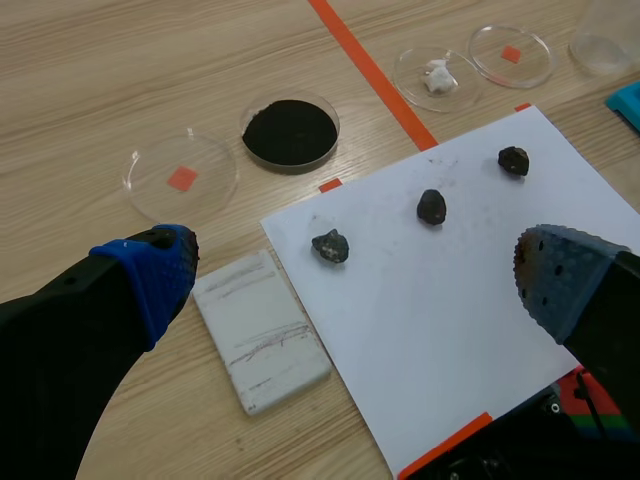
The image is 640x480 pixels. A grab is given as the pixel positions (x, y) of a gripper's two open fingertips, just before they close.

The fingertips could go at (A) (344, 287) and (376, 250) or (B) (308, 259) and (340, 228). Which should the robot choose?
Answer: B

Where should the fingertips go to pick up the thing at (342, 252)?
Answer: [[316, 268], [345, 230]]

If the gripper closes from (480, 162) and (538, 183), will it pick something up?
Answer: No

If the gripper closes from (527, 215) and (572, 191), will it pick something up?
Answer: No

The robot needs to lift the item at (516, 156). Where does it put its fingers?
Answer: [[486, 173], [535, 156]]

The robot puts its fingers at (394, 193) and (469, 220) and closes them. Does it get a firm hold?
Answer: Yes

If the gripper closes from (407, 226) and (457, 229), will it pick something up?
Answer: No

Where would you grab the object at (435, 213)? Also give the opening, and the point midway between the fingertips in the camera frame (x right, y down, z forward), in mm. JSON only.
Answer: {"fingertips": [[404, 210], [453, 210]], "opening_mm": 42, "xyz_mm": [88, -31, 327]}

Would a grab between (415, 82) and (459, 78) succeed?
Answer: Yes

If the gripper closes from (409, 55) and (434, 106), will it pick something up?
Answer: No

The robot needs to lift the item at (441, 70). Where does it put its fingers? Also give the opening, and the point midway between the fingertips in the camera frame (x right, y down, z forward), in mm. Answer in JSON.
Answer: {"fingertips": [[413, 82], [458, 76]], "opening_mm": 49, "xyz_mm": [114, -169, 395]}

